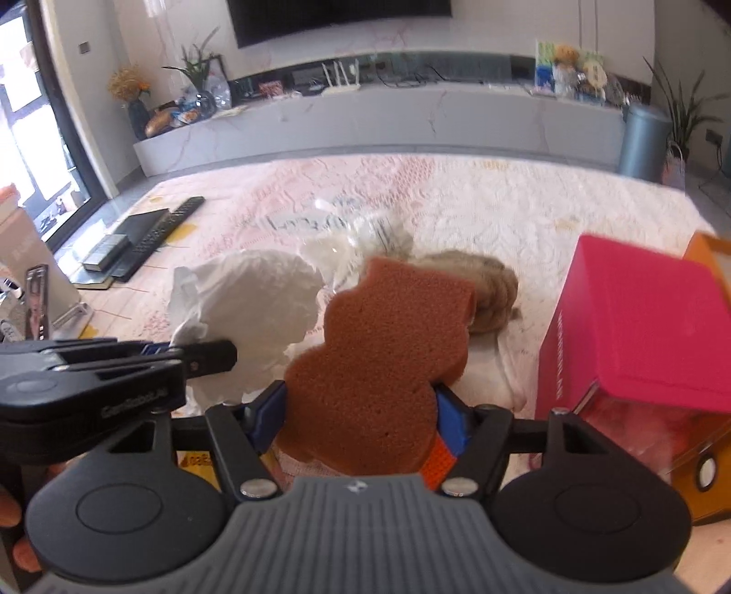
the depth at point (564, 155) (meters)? 1.383 m
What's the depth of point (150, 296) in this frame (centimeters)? 39.0 cm
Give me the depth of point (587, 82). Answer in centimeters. 116.4 cm
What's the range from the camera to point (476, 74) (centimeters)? 143.8 cm
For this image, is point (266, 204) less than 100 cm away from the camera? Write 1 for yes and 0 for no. 1
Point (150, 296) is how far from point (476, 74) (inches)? 72.3 in
